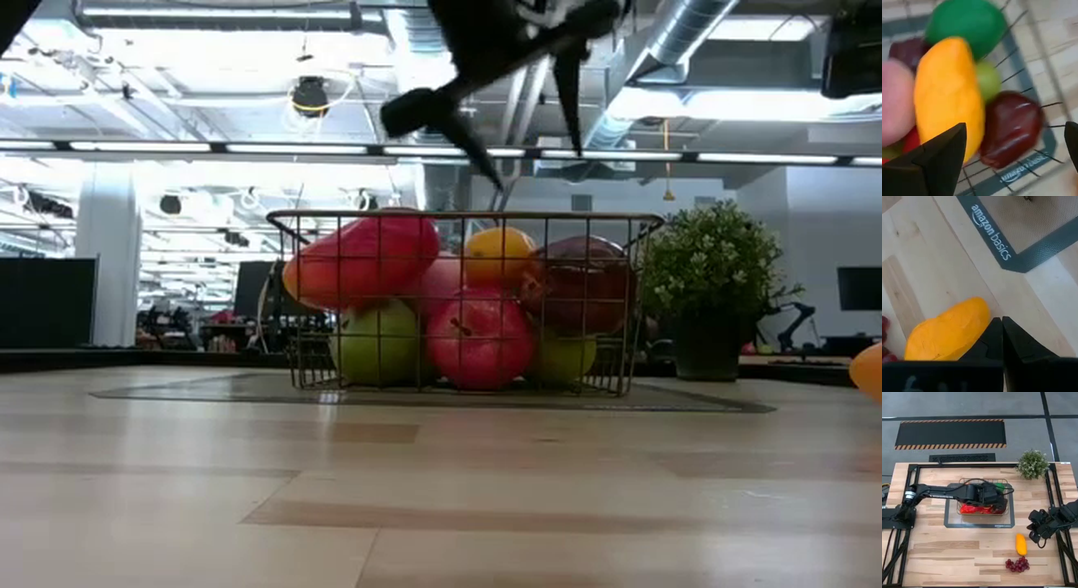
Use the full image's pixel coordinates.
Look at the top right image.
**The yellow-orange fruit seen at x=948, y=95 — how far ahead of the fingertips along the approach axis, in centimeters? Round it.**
Something like 4 cm.

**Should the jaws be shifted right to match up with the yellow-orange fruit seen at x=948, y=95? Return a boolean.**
false

